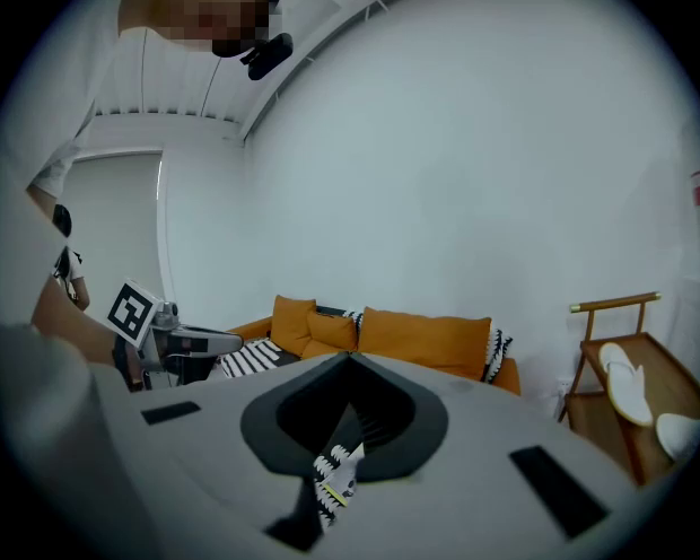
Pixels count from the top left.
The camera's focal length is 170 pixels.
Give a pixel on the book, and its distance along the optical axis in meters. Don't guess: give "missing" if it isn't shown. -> missing
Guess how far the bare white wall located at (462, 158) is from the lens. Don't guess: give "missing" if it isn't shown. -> ~0.50 m
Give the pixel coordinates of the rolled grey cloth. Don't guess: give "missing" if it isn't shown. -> missing
